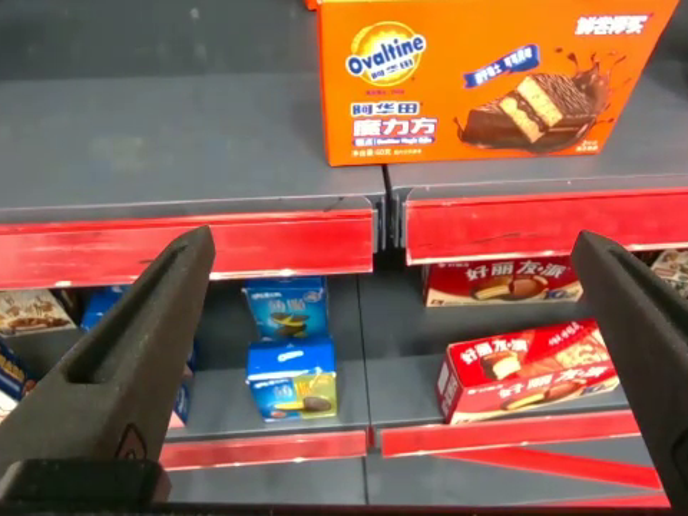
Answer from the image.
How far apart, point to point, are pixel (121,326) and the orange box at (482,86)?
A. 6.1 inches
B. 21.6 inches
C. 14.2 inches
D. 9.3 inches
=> D
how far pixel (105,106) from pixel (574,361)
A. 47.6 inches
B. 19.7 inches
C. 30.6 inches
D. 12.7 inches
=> B
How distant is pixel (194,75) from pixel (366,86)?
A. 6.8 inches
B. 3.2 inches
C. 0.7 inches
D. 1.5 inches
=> A
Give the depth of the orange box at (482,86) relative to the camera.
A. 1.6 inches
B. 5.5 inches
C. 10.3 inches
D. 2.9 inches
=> C
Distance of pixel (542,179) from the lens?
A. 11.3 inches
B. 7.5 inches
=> A
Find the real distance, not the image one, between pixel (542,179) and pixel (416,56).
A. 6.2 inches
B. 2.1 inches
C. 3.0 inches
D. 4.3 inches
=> D
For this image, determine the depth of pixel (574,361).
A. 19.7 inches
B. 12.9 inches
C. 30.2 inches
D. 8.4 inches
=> A
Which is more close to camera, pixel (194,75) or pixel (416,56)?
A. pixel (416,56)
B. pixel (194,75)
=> A
